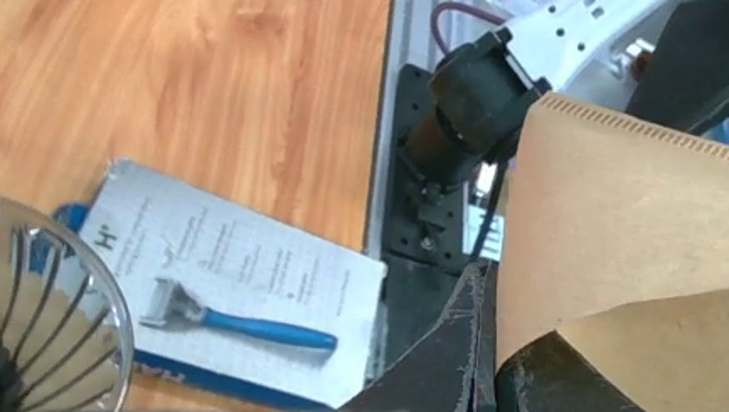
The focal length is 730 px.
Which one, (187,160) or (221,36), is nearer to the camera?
(187,160)

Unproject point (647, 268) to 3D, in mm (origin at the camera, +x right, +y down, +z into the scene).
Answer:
(42, 9, 103)

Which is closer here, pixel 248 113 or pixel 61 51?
pixel 61 51

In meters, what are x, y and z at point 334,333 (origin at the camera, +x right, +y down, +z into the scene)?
(-0.018, 0.084, 0.490)

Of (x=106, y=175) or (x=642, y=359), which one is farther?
(x=106, y=175)

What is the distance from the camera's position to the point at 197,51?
58.8cm

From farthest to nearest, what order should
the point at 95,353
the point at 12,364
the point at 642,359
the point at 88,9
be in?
the point at 88,9, the point at 12,364, the point at 95,353, the point at 642,359

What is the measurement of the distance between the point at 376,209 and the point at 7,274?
13.47 inches

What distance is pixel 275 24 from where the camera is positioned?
0.639 m

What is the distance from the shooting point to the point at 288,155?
582 mm

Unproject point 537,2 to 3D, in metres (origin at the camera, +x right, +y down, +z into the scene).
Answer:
(0.207, -0.244, 0.846)

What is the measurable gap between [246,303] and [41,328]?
196 millimetres

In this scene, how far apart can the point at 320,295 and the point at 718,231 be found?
1.327ft

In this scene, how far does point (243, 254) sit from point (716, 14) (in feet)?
1.105

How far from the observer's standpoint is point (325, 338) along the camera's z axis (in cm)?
48.3

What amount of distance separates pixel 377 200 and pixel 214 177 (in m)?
0.129

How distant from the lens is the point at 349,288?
51.1 centimetres

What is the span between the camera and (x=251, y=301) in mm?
476

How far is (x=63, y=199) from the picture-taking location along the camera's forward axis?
488 mm

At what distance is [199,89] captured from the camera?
1.878 ft

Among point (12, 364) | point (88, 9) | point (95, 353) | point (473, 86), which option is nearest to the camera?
point (95, 353)

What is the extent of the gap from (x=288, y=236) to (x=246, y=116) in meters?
0.119

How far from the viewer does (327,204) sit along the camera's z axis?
576 mm
